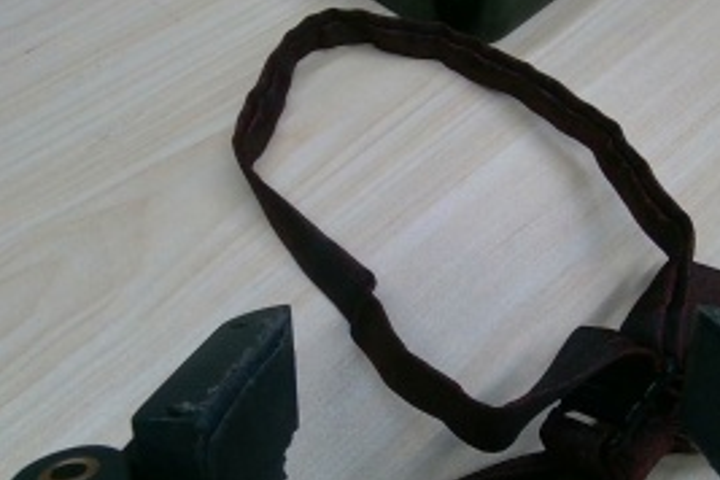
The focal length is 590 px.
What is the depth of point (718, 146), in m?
0.188
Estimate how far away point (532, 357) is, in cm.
15.5
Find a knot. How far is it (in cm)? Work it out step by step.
Location: (608, 432)
Opposite edges: (573, 468), (676, 365)
Size in the image = √((676 − 573)² + (468 − 365)²) = 146 px
Real size ≈ 3.0 cm
Depth = focal length × real size ÷ size in the image = 590 × 3.0 ÷ 146 = 12.1 cm
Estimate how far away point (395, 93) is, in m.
0.200
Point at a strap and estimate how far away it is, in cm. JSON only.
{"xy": [484, 424], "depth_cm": 11.5}
